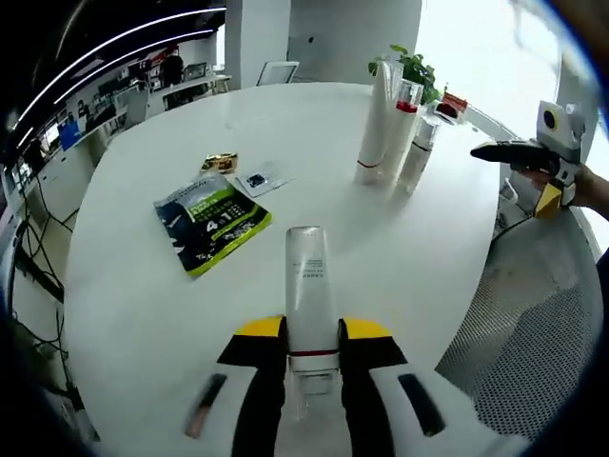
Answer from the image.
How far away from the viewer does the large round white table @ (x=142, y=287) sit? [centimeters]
16.0cm
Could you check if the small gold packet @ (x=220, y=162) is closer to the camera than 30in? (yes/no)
Yes
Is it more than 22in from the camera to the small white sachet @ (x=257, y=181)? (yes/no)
No
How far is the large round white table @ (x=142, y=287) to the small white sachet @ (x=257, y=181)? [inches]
8.5in
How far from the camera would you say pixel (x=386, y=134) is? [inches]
9.5in
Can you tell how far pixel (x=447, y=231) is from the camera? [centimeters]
24.4cm
